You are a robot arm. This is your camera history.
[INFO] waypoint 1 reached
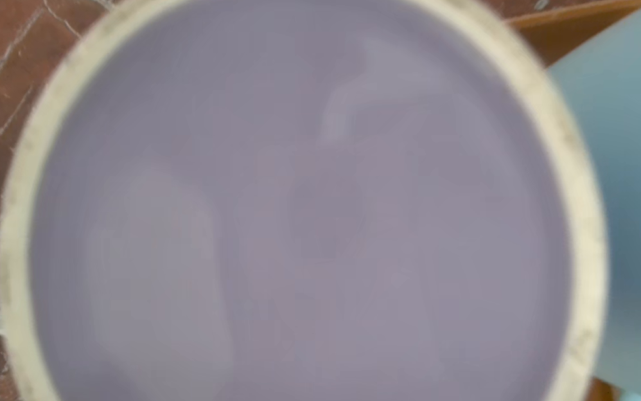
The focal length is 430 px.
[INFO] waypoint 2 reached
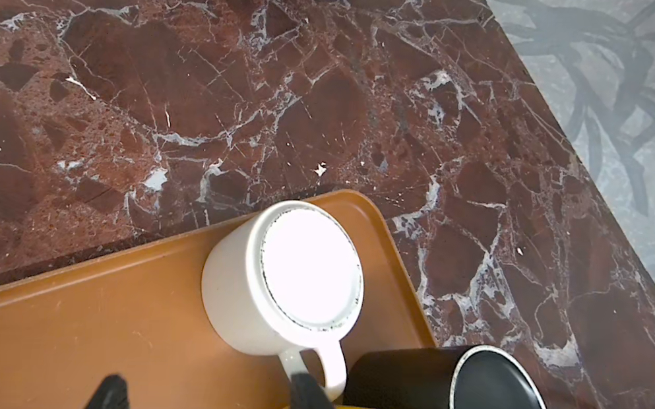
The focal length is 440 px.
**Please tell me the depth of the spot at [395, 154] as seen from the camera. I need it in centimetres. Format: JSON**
{"result_cm": 48.6}

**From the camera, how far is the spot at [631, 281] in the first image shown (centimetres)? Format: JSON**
{"result_cm": 6.7}

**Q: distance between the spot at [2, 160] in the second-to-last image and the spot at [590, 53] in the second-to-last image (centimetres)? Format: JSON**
{"result_cm": 16.9}

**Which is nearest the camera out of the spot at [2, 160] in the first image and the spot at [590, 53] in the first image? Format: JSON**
{"result": "spot at [590, 53] in the first image"}

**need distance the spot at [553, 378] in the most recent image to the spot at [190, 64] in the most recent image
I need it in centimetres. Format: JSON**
{"result_cm": 43.4}

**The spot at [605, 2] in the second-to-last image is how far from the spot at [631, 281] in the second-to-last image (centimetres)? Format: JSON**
{"result_cm": 9.4}

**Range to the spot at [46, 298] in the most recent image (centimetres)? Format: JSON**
{"result_cm": 25.5}

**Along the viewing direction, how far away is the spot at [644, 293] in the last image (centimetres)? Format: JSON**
{"result_cm": 64.4}

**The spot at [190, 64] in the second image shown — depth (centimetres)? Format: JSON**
{"result_cm": 37.2}

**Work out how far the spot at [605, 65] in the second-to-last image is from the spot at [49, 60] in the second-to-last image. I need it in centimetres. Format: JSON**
{"result_cm": 15.6}

